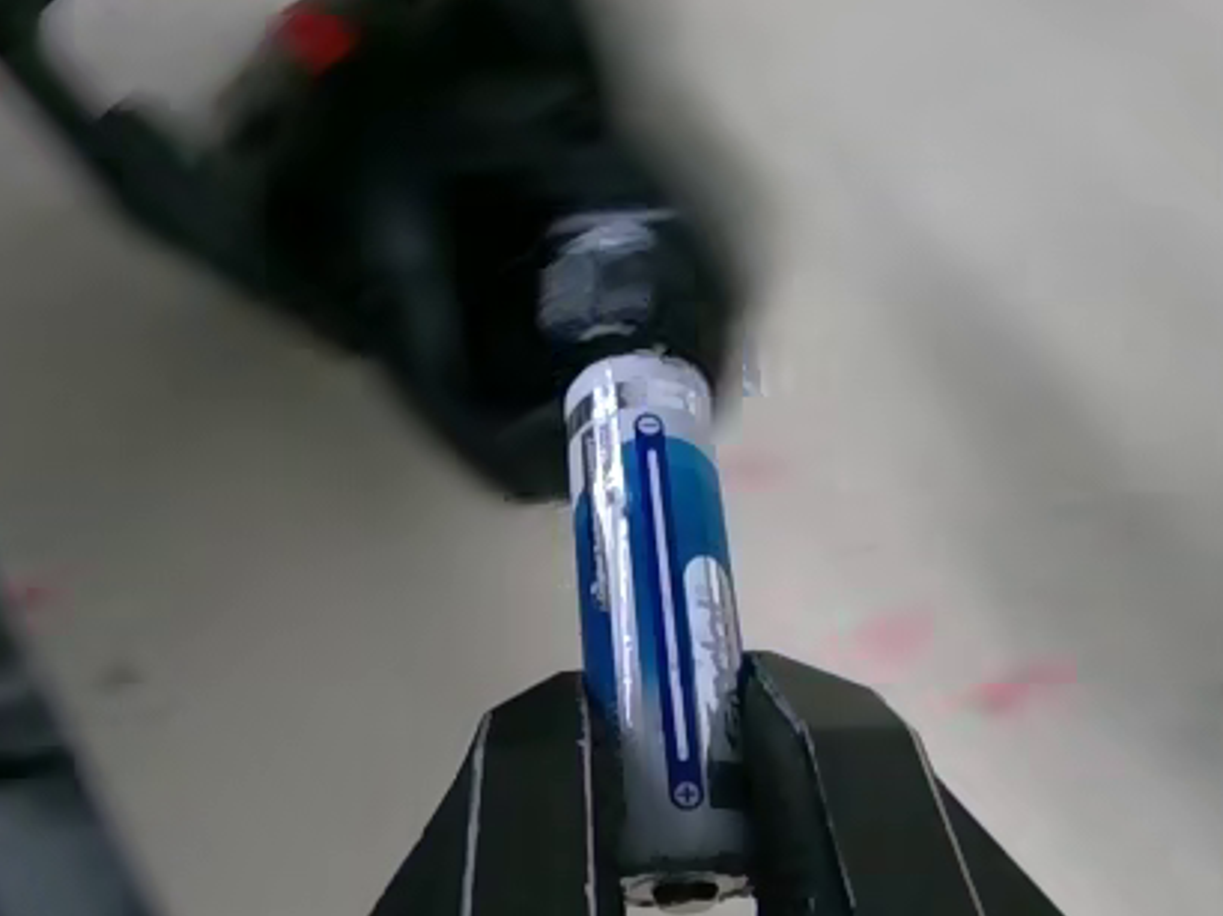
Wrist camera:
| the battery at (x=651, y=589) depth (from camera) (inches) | 3.8 |
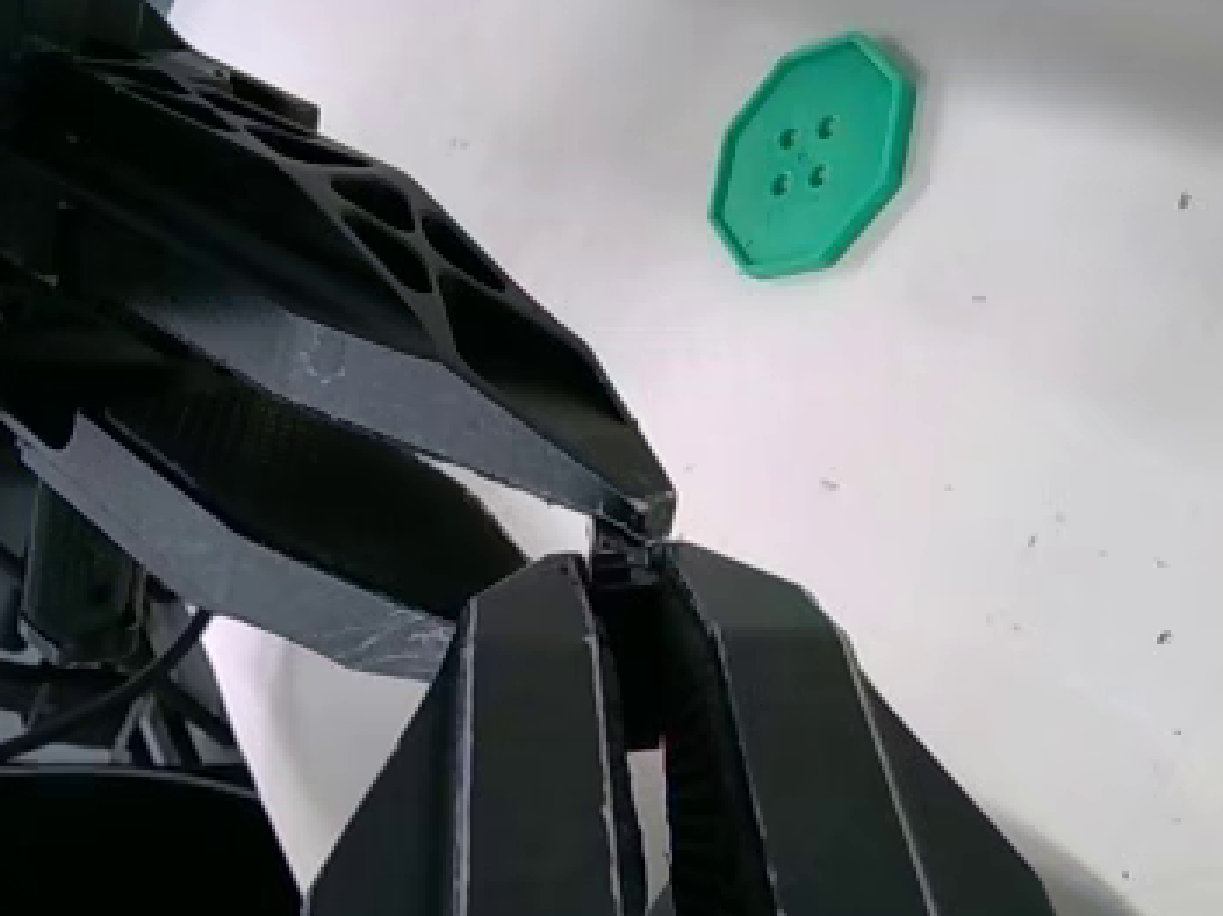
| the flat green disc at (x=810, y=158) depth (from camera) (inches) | 10.0 |
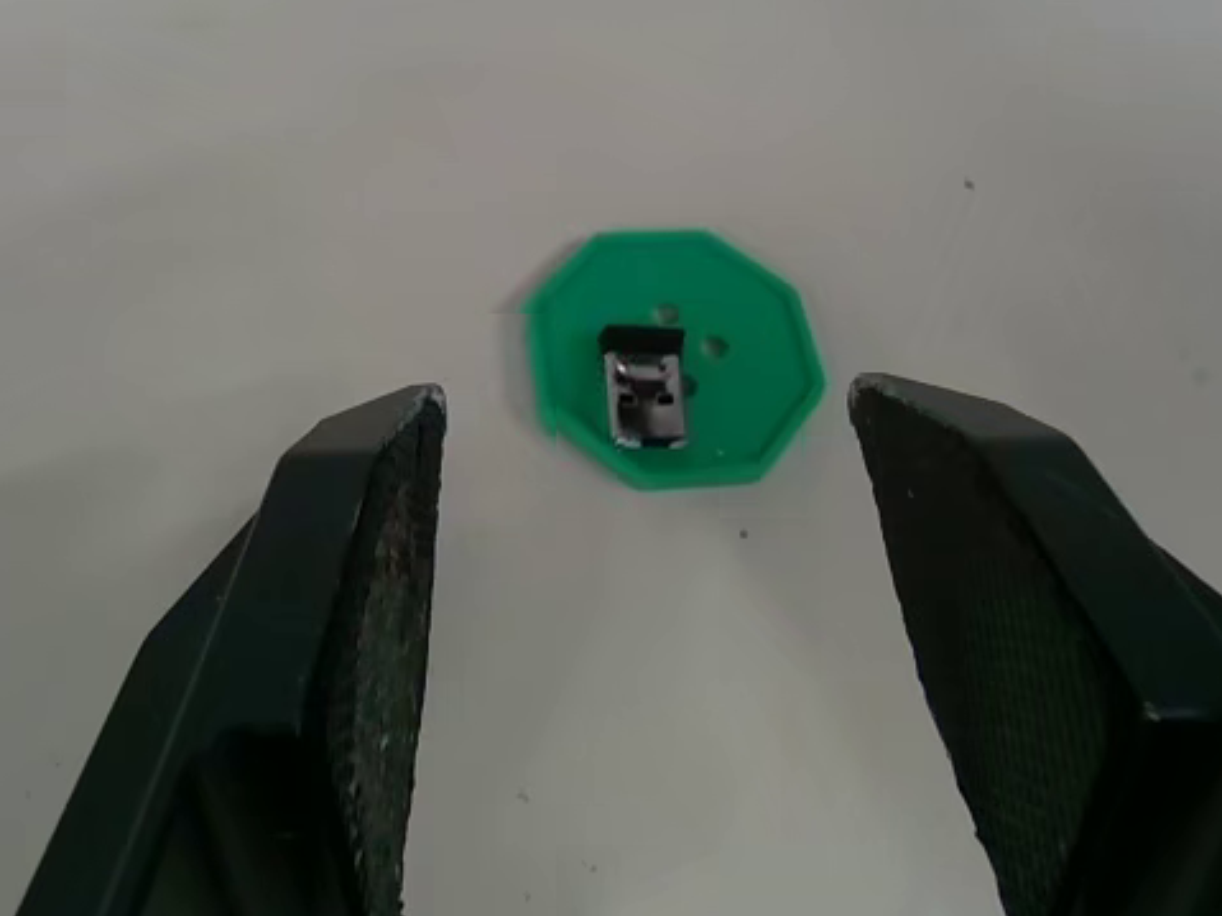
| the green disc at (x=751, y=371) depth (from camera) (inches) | 6.4 |
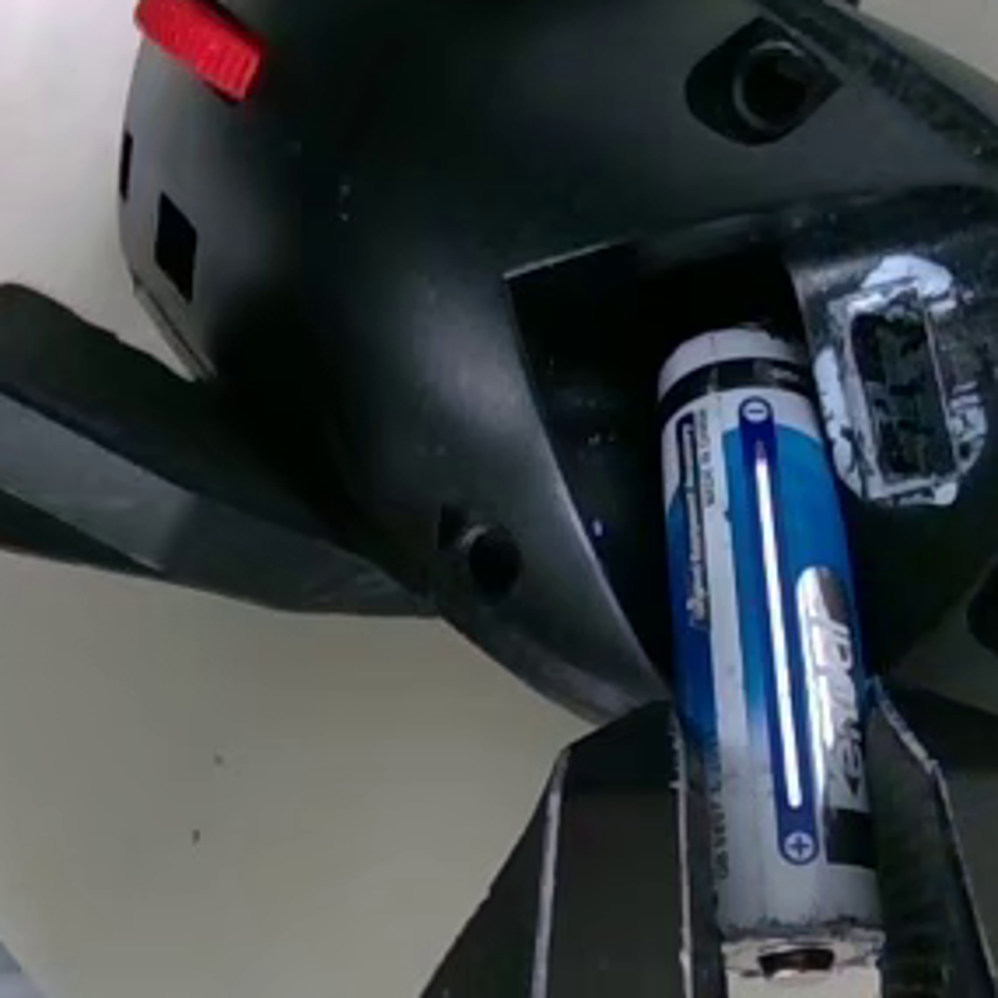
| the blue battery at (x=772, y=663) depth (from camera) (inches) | 3.7 |
